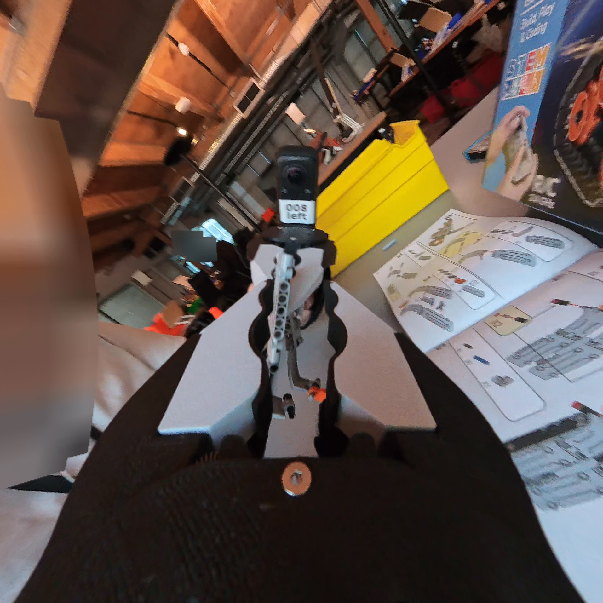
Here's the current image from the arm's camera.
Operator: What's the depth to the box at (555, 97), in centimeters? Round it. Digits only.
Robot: 15
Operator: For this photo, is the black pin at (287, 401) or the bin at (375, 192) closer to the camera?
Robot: black pin
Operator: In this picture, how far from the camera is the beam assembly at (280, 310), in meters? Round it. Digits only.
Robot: 0.17
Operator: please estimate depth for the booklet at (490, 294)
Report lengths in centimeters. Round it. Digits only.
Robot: 18
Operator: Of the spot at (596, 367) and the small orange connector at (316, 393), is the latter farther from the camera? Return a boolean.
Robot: true
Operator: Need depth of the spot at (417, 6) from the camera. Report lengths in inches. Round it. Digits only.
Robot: 94
